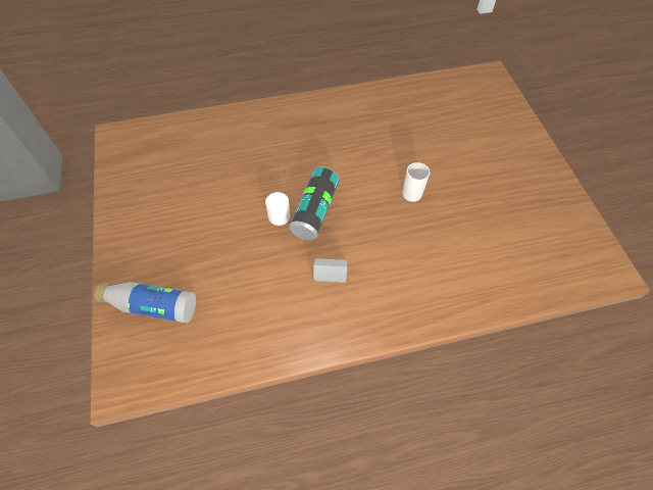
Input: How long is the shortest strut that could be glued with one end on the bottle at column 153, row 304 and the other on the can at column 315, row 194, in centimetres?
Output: About 19.3 centimetres
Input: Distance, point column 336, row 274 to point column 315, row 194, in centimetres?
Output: About 15.0 centimetres
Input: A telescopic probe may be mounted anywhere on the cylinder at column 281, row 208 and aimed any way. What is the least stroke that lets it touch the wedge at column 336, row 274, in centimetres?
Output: About 9.2 centimetres
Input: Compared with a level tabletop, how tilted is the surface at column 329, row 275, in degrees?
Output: About 90 deg
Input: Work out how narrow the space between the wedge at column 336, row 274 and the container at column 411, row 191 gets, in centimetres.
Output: About 17.4 centimetres
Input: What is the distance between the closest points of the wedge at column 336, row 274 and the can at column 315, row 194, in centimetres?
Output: About 3.4 centimetres
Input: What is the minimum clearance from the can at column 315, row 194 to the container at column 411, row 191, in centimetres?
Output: About 12.0 centimetres
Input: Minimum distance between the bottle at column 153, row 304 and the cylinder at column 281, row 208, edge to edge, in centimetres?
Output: About 18.9 centimetres
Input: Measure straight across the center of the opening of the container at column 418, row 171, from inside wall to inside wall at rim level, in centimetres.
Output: About 3.7 centimetres
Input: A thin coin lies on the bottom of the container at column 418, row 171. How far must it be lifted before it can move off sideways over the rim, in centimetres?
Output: About 6.1 centimetres
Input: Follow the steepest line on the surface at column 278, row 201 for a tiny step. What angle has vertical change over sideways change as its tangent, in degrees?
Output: About 0 deg
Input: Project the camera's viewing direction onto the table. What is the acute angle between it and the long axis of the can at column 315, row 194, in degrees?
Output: About 17 deg
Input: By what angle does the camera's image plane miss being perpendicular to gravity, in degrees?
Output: About 31 deg
